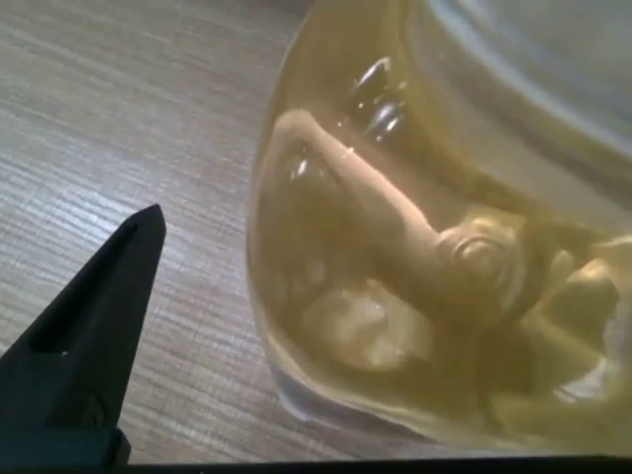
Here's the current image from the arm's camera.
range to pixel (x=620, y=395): 7.0in
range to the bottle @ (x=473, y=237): 7.7in
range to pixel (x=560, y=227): 8.1in
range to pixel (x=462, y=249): 7.5in
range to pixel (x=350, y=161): 8.2in
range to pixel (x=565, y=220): 8.2in
